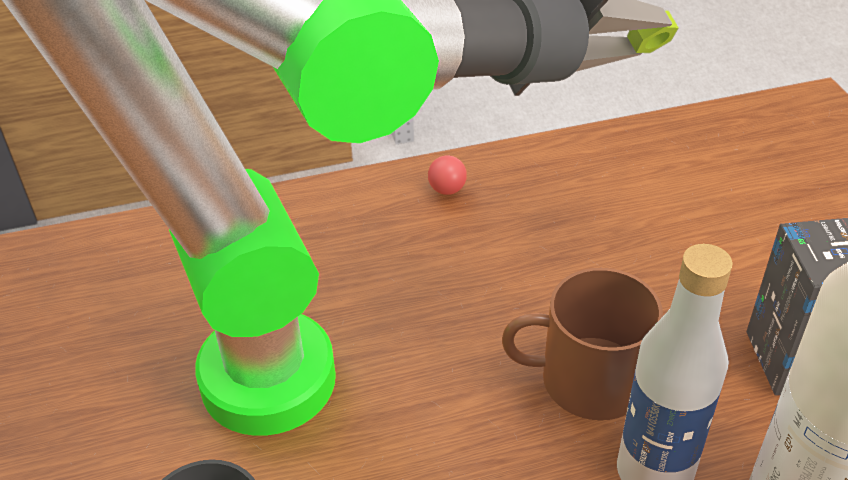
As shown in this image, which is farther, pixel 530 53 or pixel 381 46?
pixel 530 53

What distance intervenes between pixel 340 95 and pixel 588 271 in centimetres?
32.4

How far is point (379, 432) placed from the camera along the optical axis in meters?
0.809

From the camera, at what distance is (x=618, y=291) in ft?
2.708

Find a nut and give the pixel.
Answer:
[652, 37]

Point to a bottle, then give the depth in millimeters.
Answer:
(678,375), 660 millimeters

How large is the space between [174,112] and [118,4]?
78mm

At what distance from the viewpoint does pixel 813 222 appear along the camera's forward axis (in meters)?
0.787

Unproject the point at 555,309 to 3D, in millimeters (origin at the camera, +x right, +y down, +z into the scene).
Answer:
(108, 57, 813)

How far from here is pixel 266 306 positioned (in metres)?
0.720

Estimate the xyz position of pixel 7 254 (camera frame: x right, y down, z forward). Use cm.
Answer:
(-40.7, 1.4, 96.9)

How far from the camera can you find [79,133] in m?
2.125

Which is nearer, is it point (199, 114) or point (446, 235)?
point (199, 114)

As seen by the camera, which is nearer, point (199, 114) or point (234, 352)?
point (199, 114)

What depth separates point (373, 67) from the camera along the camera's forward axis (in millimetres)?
565

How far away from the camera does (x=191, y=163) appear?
63.0 centimetres

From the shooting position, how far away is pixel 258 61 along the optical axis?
2.125 metres

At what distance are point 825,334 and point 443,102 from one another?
2018 mm

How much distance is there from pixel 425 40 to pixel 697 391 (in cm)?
29.8
